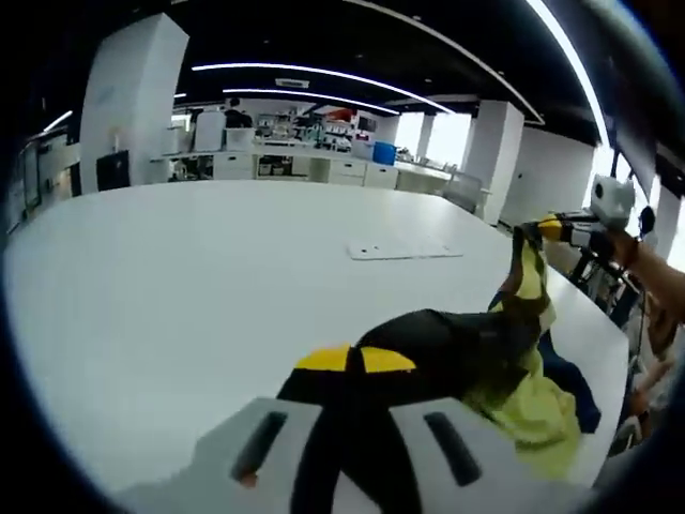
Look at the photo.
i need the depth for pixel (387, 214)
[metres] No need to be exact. Roughly 0.69 metres from the viewpoint.
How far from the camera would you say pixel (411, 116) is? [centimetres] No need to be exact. 590 centimetres.
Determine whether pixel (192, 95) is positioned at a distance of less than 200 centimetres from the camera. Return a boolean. false
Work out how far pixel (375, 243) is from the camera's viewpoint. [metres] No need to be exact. Roughly 0.49 metres from the viewpoint.
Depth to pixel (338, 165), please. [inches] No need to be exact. It's 87 inches away.
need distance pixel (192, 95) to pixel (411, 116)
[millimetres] Looks like 6347 millimetres.
